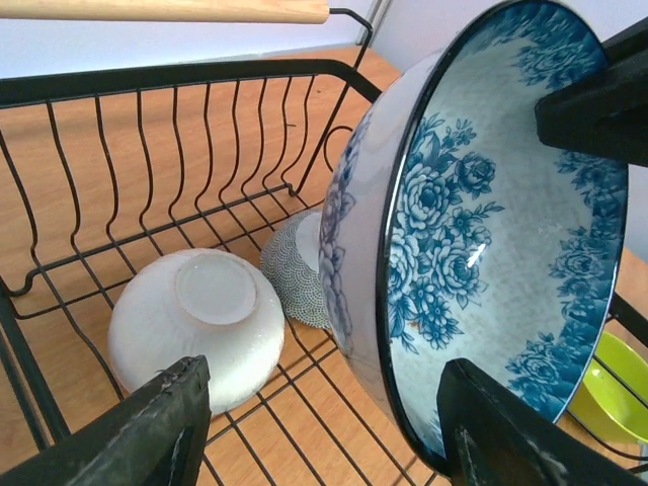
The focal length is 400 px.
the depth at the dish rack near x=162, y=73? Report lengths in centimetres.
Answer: 25.5 centimetres
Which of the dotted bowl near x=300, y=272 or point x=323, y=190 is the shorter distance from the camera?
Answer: The dotted bowl near x=300, y=272
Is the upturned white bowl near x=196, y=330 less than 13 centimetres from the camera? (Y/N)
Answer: N
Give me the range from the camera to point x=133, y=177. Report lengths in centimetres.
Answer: 39.1 centimetres
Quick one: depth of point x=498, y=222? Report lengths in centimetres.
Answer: 14.7 centimetres
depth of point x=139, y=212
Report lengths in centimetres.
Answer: 36.8 centimetres
